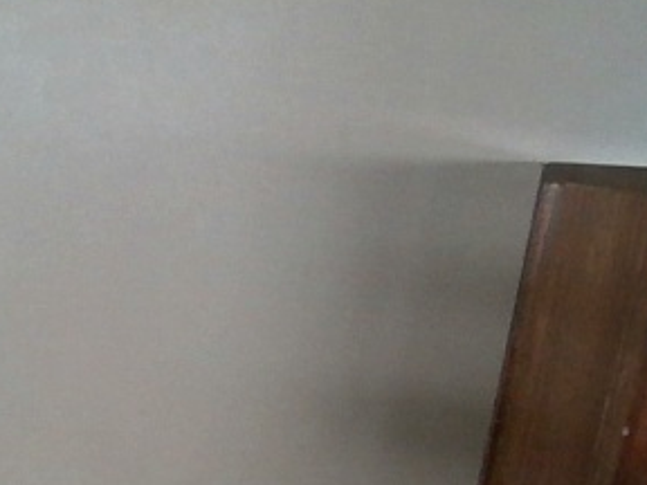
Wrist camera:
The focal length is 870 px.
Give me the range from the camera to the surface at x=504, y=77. The surface at x=504, y=77 is at a depth of 23 inches.
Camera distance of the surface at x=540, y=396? The surface at x=540, y=396 has a depth from the camera of 20 inches.
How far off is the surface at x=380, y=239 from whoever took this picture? Seen from the camera, the surface at x=380, y=239 lies at a depth of 23 inches.
